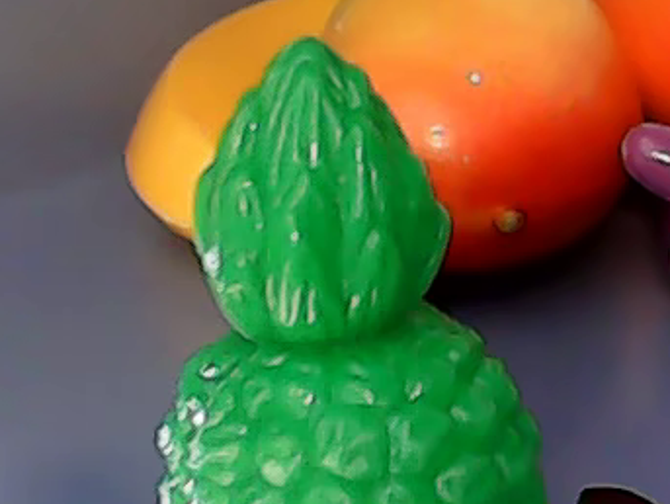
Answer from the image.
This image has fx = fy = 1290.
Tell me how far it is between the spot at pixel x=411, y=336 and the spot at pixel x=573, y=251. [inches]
The actual distance between the spot at pixel x=411, y=336 and the spot at pixel x=573, y=251 is close to 5.4 inches.
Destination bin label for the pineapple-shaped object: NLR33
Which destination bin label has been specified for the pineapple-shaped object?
Bin label NLR33
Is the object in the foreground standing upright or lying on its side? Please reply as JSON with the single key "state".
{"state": "upright"}
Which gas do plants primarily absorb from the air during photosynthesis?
Carbon dioxide
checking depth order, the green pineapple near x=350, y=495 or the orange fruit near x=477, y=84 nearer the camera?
From the camera's viewpoint, the closer of the green pineapple near x=350, y=495 and the orange fruit near x=477, y=84 is the green pineapple.
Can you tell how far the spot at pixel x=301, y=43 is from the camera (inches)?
In this image, the depth of the spot at pixel x=301, y=43 is roughly 5.1 inches.
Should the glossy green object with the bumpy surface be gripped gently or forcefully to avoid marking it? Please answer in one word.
Gently
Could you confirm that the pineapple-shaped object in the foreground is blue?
The pineapple-shaped object is green, not blue.
